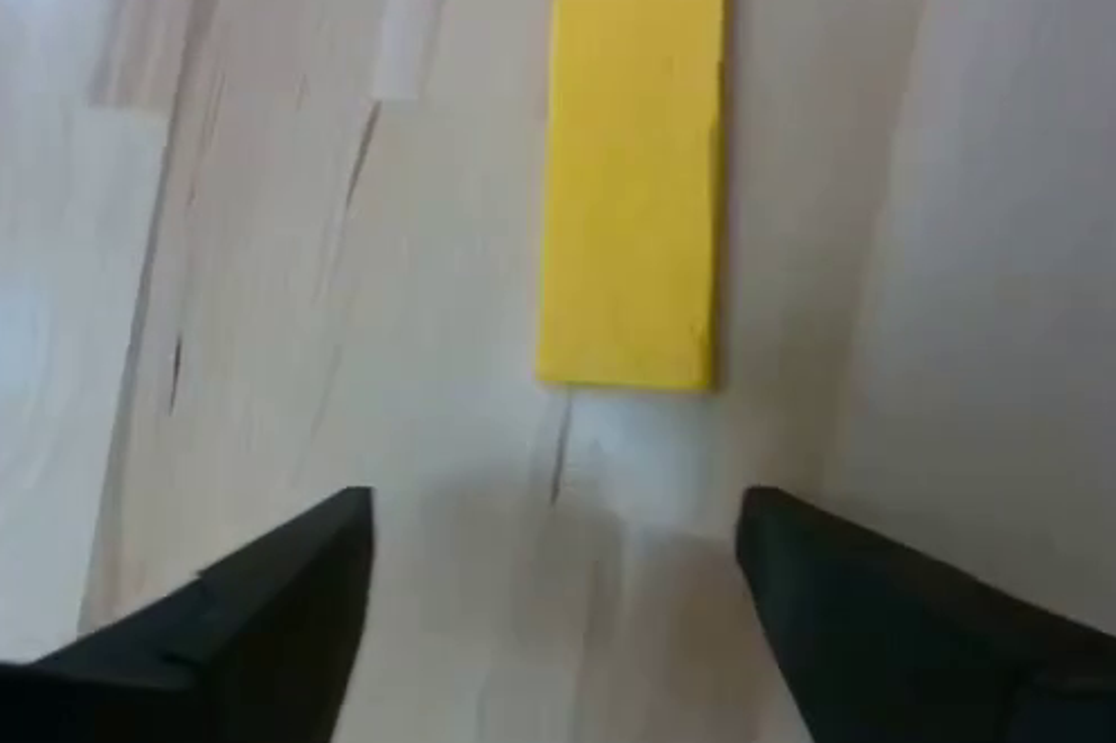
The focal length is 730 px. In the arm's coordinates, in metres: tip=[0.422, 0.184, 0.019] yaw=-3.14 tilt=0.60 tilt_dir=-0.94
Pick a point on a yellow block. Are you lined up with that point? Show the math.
Yellow block: pixel (637, 39)
Where the gripper would land if lowered vertically: (577, 522)
Gap right in the picture ≈ 0.014 m
Gap up in the picture ≈ 0.072 m
Picture right, in the arm's axes = (cos(yaw), sin(yaw)) = (cos(-3.14), sin(-3.14)) = (-1.000, -0.002)
Picture up, in the arm's axes = (-sin(yaw), cos(yaw)) = (0.002, -1.000)
Move = gap right * picture right + gap up * picture up = 0.014 * (-1.000, -0.002) + 0.072 * (0.002, -1.000) = (-0.014, -0.072) m
New position = tip + move = (0.422, 0.184) + (-0.014, -0.072) = (0.408, 0.112) m
Length of the move = sqrt((-0.014)^2 + (-0.072)^2) = 0.073 m
Lined up (within 0.02 m)? 0.073 >= 0.02, so no
